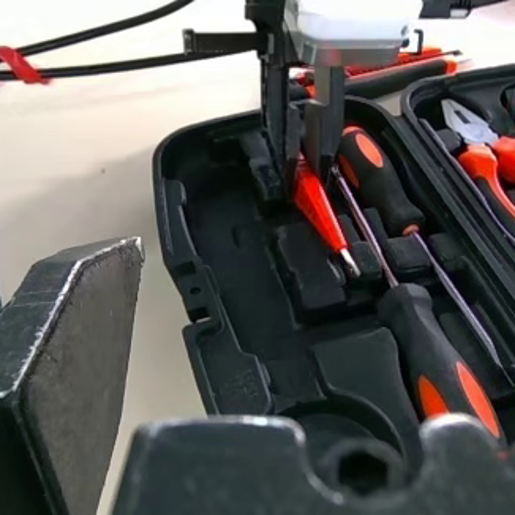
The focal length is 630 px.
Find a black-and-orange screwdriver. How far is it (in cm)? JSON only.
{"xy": [444, 386], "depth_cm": 23.3}
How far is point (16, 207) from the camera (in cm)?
33.5
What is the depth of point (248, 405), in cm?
23.4
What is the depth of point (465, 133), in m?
0.347
